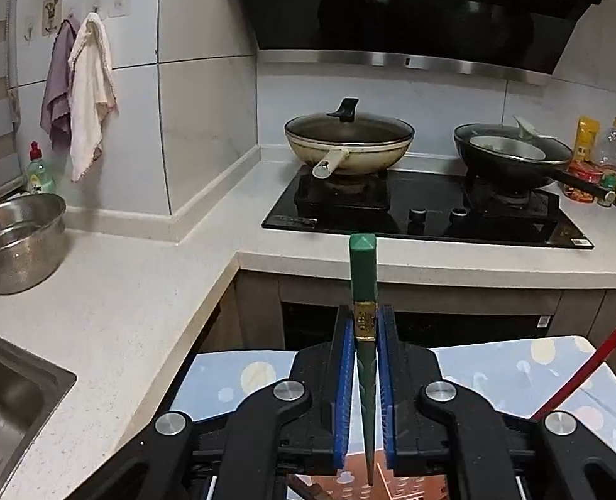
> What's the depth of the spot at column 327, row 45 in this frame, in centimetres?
The camera is 99.6 cm from the spot at column 327, row 45.
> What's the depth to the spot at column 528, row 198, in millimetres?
The depth is 911 mm.
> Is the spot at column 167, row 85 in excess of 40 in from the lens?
no
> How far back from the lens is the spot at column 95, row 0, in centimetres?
Roughly 56.6 cm from the viewpoint.
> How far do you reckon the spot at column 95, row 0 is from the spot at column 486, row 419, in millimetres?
Roughly 859 mm in a straight line.
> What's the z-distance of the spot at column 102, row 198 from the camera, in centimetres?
It's 77.5 cm away.
